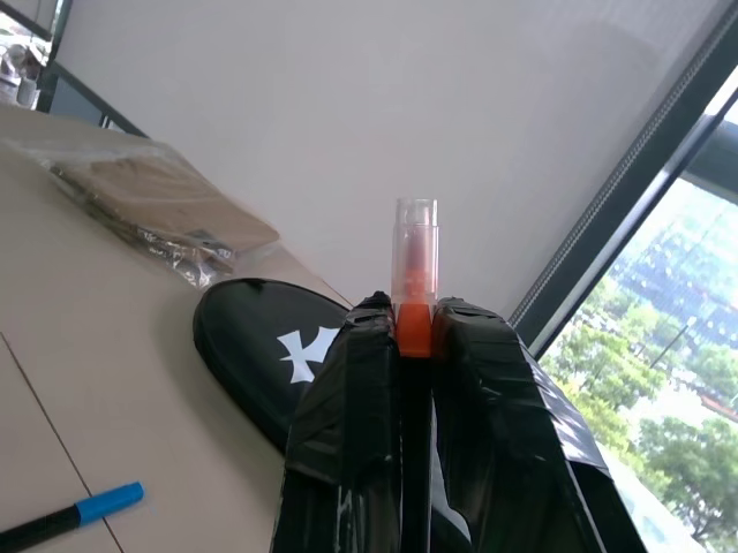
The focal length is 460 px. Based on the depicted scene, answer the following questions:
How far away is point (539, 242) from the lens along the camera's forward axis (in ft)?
1.984

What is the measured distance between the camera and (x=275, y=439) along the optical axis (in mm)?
314

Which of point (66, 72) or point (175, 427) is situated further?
point (66, 72)

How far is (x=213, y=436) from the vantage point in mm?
303

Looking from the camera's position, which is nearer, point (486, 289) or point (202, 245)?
point (202, 245)

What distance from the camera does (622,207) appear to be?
538mm

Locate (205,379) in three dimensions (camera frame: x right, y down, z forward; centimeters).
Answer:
(-12.1, 7.9, 34.6)

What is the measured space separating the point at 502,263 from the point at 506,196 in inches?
3.61

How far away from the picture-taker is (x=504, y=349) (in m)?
0.069

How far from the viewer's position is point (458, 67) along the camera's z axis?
637 mm

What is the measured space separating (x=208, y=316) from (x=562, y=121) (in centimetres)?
49.8

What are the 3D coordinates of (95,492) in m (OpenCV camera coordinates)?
(-0.141, 0.113, 0.235)

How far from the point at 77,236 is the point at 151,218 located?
68 mm

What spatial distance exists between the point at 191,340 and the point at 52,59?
1.032 metres

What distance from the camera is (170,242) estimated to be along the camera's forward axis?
436mm

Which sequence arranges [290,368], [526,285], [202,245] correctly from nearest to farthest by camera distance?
[290,368], [202,245], [526,285]

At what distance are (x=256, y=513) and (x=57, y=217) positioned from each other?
0.351 meters

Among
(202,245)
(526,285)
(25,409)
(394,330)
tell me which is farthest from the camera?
(526,285)

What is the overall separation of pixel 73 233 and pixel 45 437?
244mm

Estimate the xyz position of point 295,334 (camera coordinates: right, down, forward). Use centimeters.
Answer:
(-5.8, 4.9, 38.7)

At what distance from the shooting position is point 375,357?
68 mm

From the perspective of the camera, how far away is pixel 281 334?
1.240 ft

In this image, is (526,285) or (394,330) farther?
(526,285)
